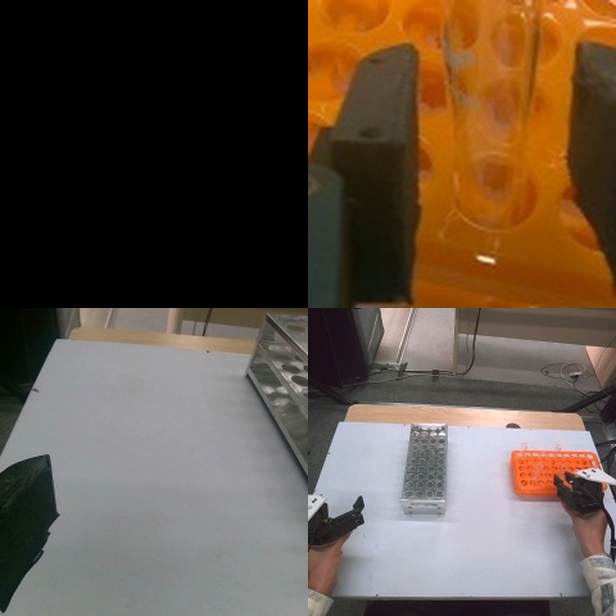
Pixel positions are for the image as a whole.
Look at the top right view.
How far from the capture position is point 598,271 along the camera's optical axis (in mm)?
118

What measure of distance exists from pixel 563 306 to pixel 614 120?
0.051m

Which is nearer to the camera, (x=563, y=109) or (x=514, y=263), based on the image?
(x=514, y=263)

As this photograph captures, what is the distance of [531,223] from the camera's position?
12.2 centimetres

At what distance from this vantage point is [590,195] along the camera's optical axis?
0.315ft

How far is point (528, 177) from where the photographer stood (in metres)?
0.127

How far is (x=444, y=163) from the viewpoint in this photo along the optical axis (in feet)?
0.420

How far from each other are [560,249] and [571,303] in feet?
0.037

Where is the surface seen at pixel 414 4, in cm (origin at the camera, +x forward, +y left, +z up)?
(15.4, 1.3, 4.0)

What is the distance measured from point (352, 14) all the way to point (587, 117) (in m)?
0.080

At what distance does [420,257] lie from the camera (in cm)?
12.1

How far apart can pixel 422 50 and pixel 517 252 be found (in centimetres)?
5.8

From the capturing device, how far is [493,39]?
81 millimetres

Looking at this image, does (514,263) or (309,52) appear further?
(309,52)

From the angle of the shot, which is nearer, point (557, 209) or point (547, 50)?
point (557, 209)

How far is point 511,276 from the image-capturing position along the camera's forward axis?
0.119 m

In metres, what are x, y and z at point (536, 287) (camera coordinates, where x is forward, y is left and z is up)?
(0.120, -0.015, -0.026)
